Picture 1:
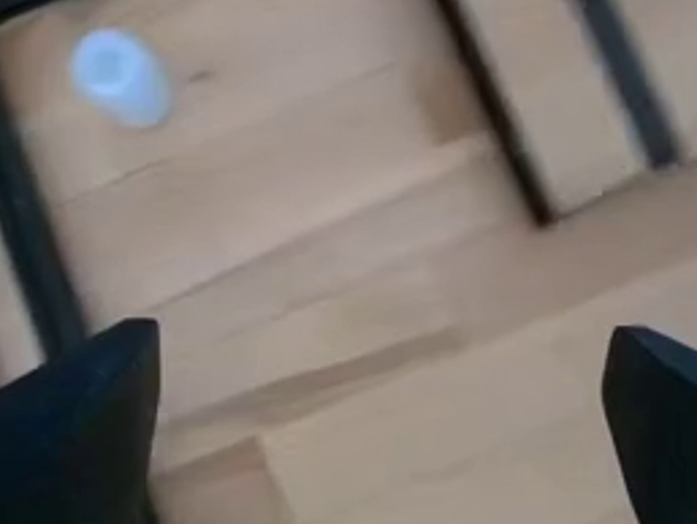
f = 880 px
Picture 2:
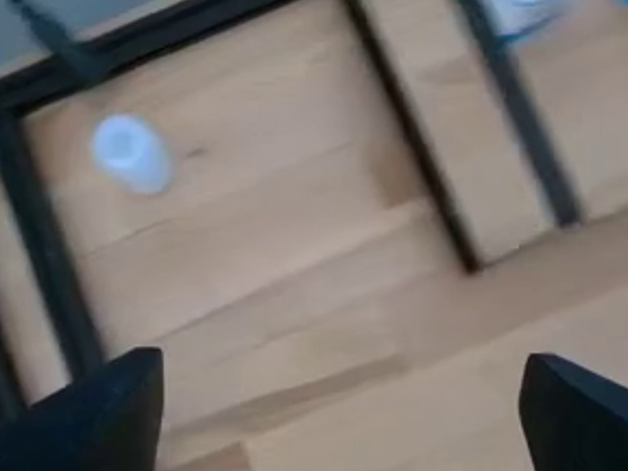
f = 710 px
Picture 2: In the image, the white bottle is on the left.
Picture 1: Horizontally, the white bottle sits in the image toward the left.
